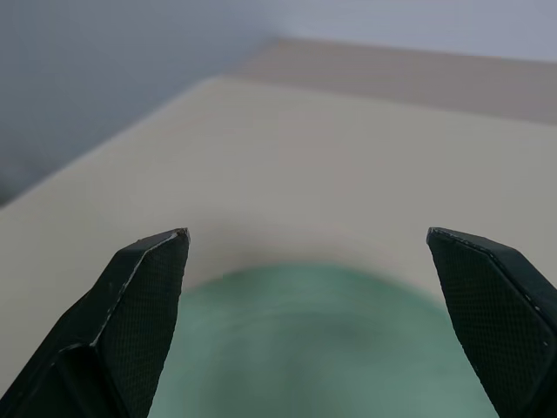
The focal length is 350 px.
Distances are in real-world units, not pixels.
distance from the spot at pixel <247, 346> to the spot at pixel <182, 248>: 0.08 metres.
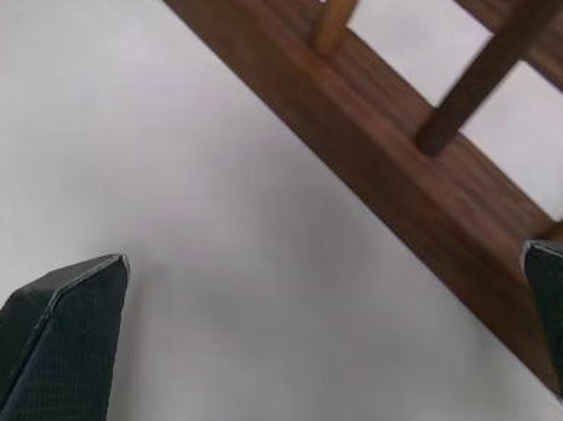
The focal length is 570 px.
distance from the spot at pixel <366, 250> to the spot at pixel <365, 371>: 0.03 metres.
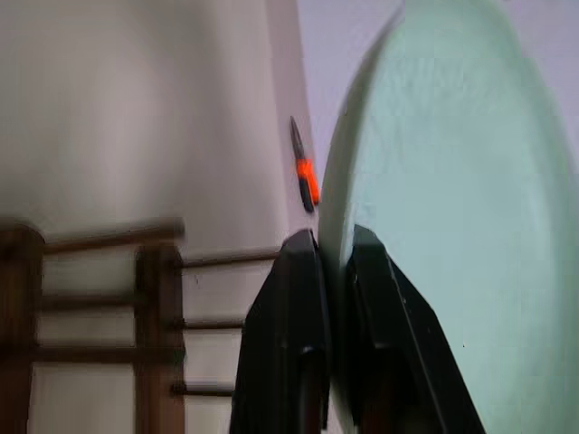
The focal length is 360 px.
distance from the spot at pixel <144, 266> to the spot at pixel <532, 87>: 0.23 metres.
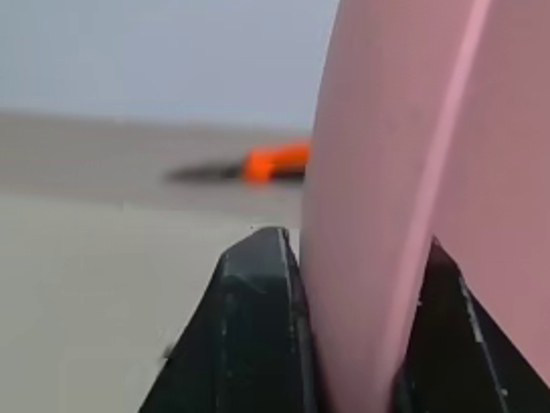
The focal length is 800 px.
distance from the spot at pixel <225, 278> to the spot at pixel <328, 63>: 0.02 metres.
